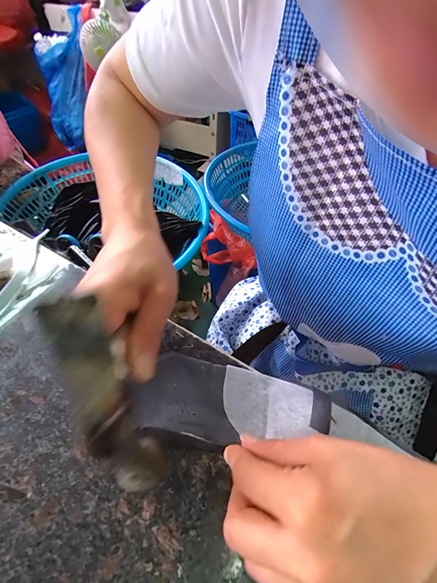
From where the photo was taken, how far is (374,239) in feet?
0.668

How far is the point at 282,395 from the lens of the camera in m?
0.239

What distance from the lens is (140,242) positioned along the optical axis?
0.216 m

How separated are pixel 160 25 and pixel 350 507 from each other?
0.356 m

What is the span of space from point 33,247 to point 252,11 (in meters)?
0.361

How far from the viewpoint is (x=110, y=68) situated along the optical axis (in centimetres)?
29.2

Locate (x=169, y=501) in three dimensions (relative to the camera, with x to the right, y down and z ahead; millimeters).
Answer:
(-34, 147, 204)

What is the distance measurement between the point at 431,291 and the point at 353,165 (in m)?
0.098

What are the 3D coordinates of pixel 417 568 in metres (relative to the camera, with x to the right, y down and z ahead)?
(0.091, 0.126, 0.133)

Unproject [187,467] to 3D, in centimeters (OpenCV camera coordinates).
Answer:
(-2.3, 13.2, 21.7)

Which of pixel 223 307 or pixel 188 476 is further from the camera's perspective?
pixel 223 307

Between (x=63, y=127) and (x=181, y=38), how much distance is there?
1.651 m

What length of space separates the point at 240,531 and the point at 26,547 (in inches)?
5.55

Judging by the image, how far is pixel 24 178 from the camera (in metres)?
0.771

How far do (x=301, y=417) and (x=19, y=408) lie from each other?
228mm

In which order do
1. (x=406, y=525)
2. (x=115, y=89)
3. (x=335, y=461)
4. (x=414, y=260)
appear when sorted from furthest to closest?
(x=115, y=89) → (x=414, y=260) → (x=335, y=461) → (x=406, y=525)

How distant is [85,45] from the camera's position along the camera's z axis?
4.117ft

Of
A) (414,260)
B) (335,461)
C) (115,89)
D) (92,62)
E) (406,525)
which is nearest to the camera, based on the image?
(406,525)

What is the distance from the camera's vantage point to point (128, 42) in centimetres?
25.5

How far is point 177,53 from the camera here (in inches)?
9.13

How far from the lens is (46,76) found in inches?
54.80

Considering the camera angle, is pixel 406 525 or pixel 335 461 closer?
pixel 406 525

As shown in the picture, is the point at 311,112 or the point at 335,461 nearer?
the point at 335,461
